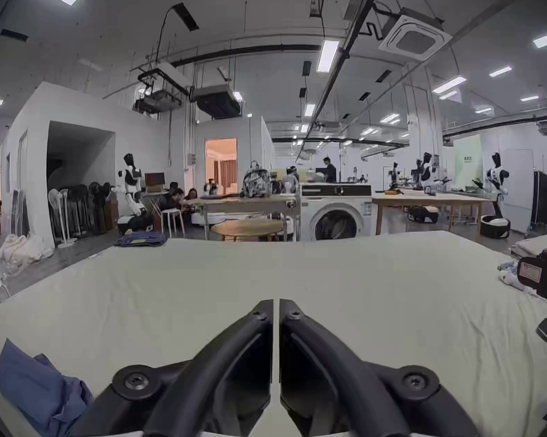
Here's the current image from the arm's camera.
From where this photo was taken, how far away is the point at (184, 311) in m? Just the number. 0.42
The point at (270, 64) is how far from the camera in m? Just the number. 5.59
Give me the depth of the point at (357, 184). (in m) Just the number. 1.43
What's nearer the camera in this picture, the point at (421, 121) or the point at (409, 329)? point at (409, 329)
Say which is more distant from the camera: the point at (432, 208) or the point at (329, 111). point at (329, 111)
